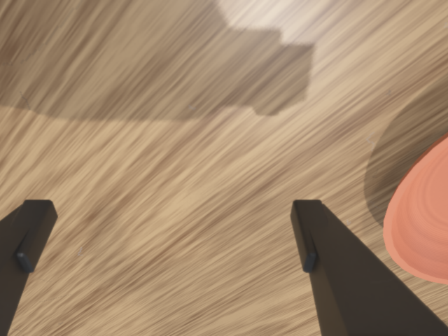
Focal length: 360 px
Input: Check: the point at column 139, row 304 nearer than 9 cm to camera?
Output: no
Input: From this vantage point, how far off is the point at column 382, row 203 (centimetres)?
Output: Around 15.9 cm.
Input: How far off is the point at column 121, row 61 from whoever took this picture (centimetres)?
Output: Depth: 11.6 cm.
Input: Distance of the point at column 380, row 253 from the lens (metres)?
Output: About 0.180 m.
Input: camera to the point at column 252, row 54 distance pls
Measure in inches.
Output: Roughly 4.6 in.
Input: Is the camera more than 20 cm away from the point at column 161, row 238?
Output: no
